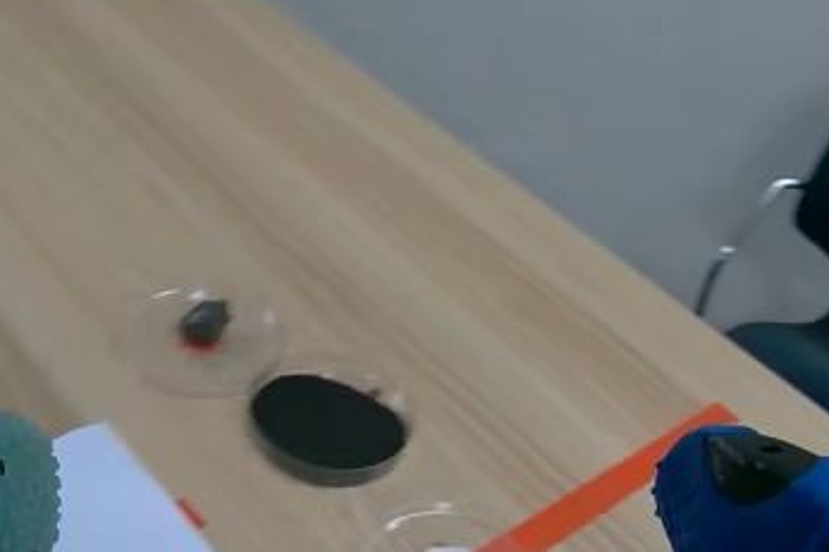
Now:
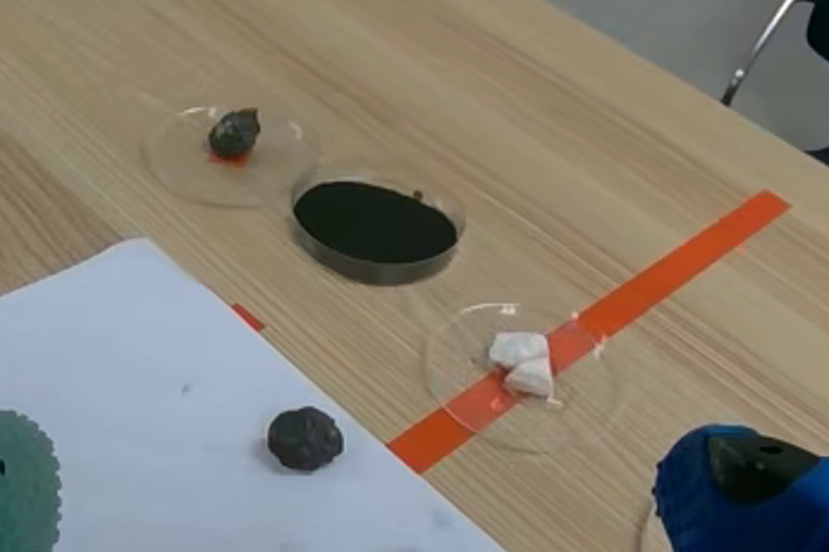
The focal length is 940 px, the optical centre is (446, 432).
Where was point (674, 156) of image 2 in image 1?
[632, 362]
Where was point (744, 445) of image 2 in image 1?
on the gripper
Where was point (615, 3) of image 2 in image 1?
[616, 168]
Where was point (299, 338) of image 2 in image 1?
[237, 538]
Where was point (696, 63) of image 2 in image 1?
[691, 230]
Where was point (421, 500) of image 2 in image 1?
out of view
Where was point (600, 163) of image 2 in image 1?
[558, 367]
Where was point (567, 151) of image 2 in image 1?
[527, 353]
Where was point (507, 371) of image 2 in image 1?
out of view
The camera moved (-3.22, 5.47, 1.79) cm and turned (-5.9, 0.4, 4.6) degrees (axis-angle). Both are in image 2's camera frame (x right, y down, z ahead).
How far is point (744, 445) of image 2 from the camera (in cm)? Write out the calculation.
Match in image 1: it moves with the camera, so can't triangulate
Depth ≈ 10.9 cm
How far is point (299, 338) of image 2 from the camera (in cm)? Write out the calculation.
Match in image 1: (237, 538)
Lens distortion: small
Corrected for the turn = (237, 538) rotated by (5.9, -0.4, -4.6) degrees = (237, 458)
Shift in y = 458 − 338 = 120 px
Pixels from centre = 458 − 432 = 26 px
Depth = (focal length × move down − pixels from centre × move ahead) / shift = (940 × 5.47 − 26 × 1.79) / 120 = (5141.8 − 46.54) / 120 = 5095.26 / 120 = 42.5 cm
